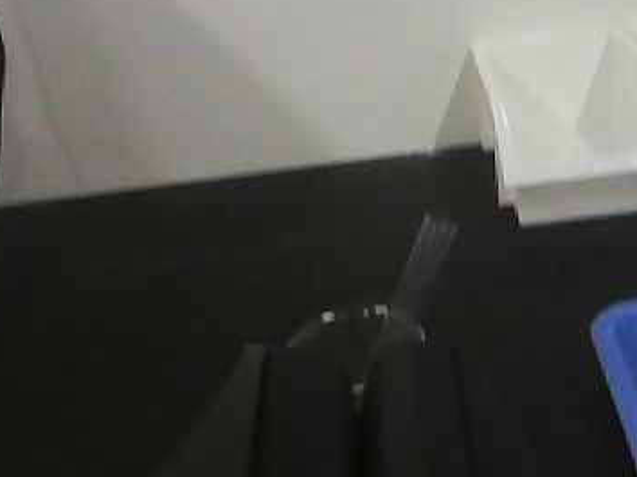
Operator: Checking: how far is the surface at (636, 382) from my camera right now? [mm] Digits only.
Robot: 562
Operator: What's the distance to the surface at (222, 35) from the camera position? [mm] Digits only.
Robot: 918
Operator: Would you say the surface at (560, 373) sits under 300 mm away from the camera? True or false?
Robot: False
Operator: Between the surface at (591, 443) and the surface at (114, 168), which is at greater depth?
Robot: surface at (114, 168)
Operator: From the viewpoint of this shot, is the surface at (441, 441) under 190 mm away? True or false?
Robot: True
Operator: What's the camera depth reading for the surface at (519, 472)? [mm] Digits only.
Robot: 90
